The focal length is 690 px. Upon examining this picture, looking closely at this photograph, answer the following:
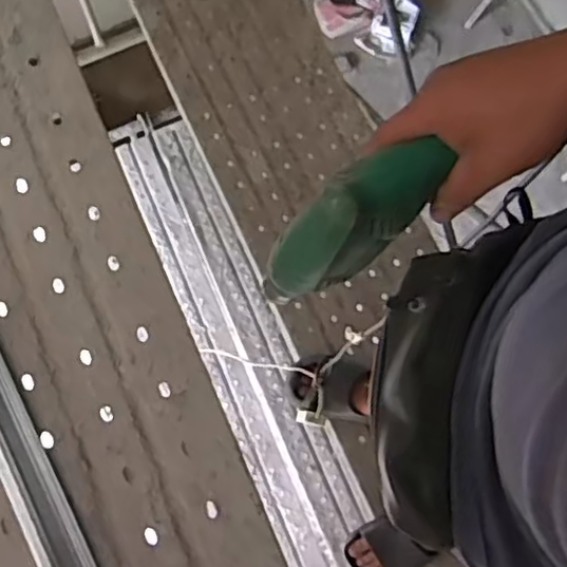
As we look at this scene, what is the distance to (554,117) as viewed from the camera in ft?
1.334

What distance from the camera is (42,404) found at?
2.107 ft

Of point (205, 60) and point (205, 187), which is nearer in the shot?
point (205, 60)

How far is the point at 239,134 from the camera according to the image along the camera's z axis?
1.607 meters

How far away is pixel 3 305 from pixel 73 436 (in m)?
0.152

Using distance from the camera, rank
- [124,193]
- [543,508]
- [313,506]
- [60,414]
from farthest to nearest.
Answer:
1. [313,506]
2. [124,193]
3. [60,414]
4. [543,508]

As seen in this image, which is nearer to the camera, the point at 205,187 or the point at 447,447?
the point at 447,447

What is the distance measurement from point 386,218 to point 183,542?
1.183 ft

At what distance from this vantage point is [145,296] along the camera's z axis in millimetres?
682

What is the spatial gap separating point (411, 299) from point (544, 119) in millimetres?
238

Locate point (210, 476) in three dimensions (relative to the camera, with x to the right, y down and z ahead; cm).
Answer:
(-7.0, 17.9, 63.5)

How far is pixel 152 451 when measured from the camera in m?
0.636

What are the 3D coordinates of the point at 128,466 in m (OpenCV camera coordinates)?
(-0.146, 0.169, 0.629)

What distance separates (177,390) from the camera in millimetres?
658

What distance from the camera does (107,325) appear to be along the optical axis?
0.670 meters

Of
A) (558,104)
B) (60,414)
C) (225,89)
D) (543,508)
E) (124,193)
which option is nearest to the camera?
(558,104)

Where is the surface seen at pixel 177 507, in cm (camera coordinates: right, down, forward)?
(-9.9, 20.4, 62.4)

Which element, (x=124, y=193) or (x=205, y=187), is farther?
(x=205, y=187)

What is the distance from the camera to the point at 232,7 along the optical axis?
1.684 m

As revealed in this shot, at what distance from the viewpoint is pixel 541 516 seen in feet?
1.467

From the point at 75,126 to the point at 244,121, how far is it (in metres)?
0.919

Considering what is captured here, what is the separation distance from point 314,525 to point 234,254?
36.40 inches

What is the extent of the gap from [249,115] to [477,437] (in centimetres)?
119.9
